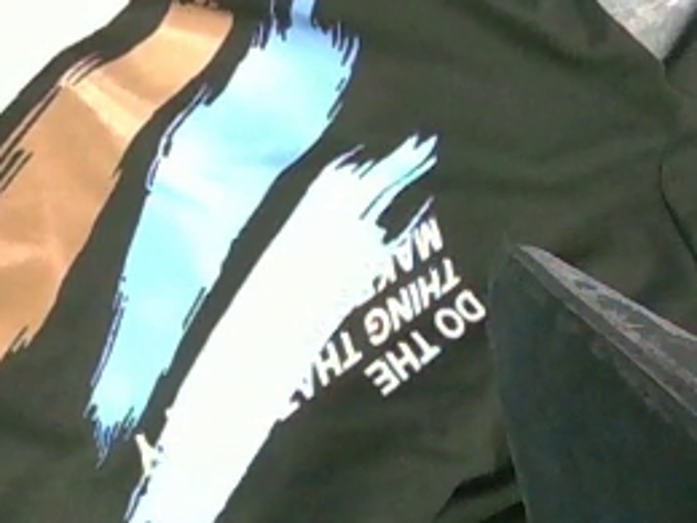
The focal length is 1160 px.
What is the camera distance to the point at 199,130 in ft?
1.312

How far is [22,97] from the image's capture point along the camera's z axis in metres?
0.357

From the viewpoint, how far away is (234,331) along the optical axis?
0.414 m

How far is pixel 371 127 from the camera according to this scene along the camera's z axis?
1.453 feet

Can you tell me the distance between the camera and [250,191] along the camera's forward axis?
41.7cm

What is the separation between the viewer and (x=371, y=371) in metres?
0.446

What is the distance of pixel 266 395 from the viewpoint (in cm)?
42.0

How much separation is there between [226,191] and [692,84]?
244mm

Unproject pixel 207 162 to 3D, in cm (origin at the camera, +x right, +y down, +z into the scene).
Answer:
(-5.0, -3.5, 40.5)

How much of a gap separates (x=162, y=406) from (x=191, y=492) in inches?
1.17

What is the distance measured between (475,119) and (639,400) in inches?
14.63

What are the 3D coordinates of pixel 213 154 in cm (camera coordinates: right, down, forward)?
(-4.8, -3.8, 40.5)

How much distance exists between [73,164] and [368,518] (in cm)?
16.0

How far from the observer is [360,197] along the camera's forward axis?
44.5 cm

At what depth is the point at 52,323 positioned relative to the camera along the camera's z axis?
0.355 metres

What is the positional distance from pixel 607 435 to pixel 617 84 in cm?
41.1

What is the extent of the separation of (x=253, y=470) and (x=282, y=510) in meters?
0.016

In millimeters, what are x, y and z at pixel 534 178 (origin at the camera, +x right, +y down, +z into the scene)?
(74, -35, 493)
